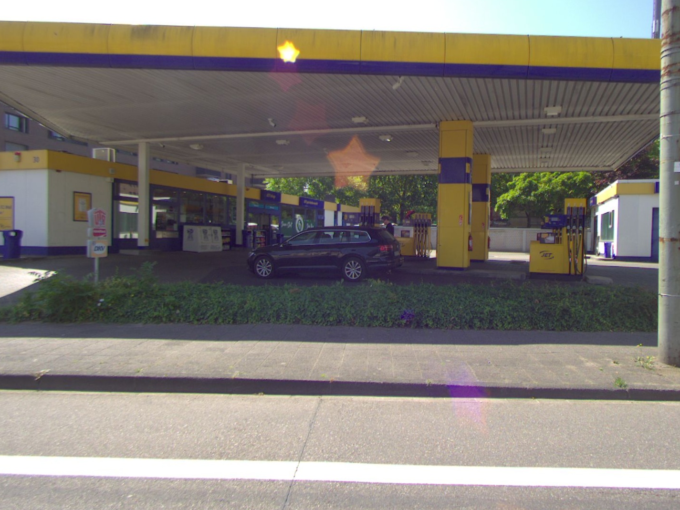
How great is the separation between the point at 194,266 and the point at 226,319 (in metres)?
9.65

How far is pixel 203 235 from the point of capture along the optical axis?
22959 millimetres

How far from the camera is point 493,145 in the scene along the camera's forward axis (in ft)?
61.5

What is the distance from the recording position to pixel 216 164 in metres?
26.9

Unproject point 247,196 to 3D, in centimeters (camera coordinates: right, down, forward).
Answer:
(-531, -324, 2776)

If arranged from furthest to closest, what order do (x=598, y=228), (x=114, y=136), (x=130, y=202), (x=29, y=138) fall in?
(x=29, y=138) → (x=598, y=228) → (x=130, y=202) → (x=114, y=136)

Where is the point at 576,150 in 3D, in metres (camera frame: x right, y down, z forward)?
(10.16, -4.30, 19.67)

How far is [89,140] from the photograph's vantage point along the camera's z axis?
65.8 feet

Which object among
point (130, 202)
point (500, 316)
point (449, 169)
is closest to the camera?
point (500, 316)

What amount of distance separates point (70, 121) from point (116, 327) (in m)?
12.1

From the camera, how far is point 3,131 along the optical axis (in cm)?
5107

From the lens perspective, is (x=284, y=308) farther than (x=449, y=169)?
No

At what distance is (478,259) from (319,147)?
850cm

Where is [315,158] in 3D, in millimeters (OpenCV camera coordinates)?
(-1180, -4646, 23658)

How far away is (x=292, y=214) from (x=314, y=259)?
20187 millimetres

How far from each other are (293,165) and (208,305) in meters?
19.2

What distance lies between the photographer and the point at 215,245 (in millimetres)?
23830

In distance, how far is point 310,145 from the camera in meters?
20.0

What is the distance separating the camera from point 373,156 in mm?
22622

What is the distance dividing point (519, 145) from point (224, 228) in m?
15.1

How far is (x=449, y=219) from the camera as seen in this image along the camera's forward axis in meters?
14.5

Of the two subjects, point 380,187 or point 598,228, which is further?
point 380,187

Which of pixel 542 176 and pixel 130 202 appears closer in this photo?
pixel 130 202
